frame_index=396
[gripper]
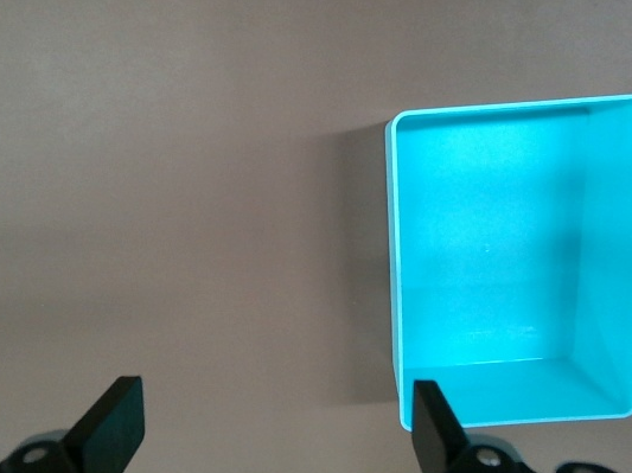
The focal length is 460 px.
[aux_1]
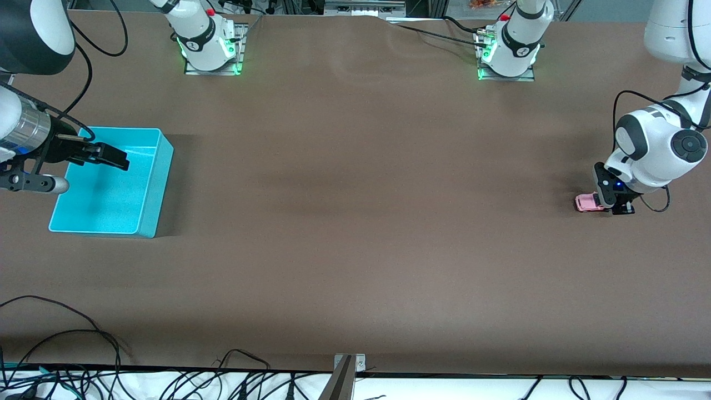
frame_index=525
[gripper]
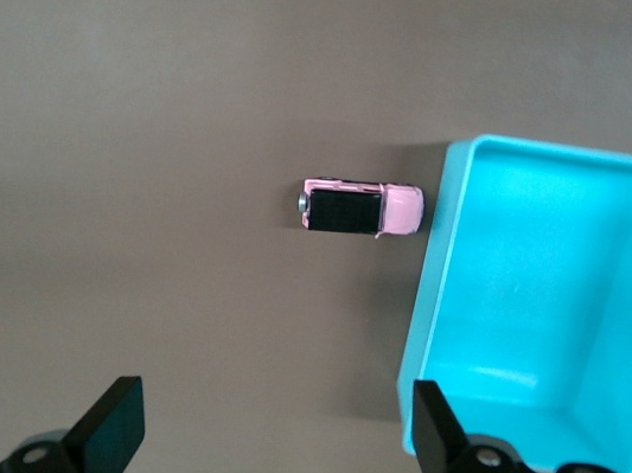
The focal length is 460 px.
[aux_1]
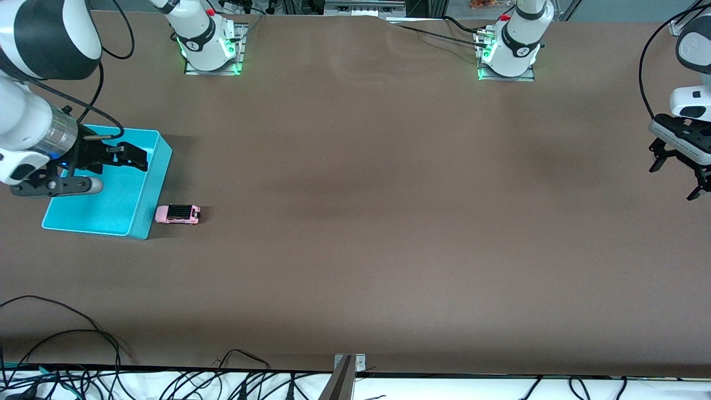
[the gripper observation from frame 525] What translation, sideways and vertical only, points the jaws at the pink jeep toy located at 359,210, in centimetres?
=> Right: 6.1 centimeters, up: 3.7 centimeters.
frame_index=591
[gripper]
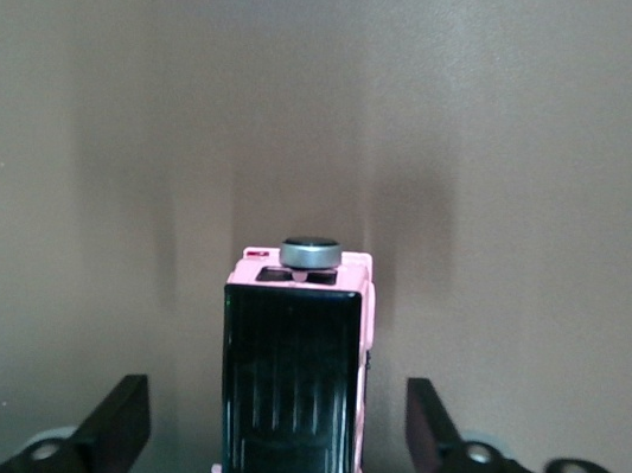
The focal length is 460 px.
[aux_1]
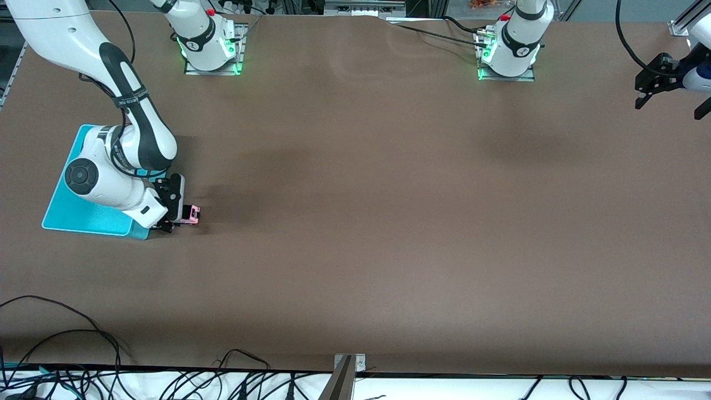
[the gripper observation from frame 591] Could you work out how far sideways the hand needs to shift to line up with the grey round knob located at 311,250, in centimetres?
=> Right: 1.0 centimeters.
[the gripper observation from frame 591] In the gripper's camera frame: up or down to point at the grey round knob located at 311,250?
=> Up.
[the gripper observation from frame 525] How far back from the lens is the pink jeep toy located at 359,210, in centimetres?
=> ~45.7 centimeters.
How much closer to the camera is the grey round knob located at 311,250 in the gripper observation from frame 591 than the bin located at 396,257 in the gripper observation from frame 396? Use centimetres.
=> 29.6 centimeters.
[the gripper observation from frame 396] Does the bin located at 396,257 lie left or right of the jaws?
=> Right.
